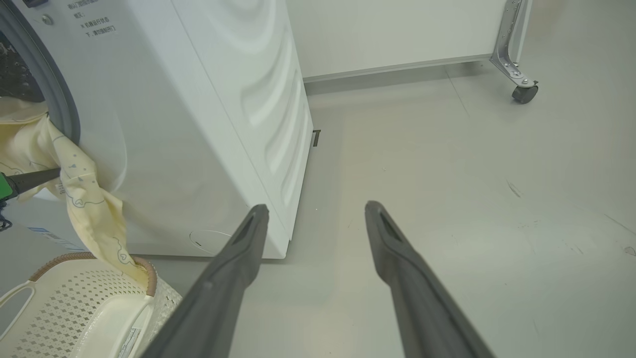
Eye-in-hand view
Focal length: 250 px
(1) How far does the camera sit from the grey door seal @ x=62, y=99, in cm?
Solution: 25.9 cm
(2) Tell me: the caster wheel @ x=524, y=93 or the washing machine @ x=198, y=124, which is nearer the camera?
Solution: The washing machine
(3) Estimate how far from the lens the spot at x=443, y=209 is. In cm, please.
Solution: 51.6 cm
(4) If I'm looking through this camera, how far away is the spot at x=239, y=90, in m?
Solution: 0.330 m
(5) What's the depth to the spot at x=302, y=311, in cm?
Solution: 42.7 cm
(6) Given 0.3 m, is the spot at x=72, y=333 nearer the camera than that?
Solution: Nope
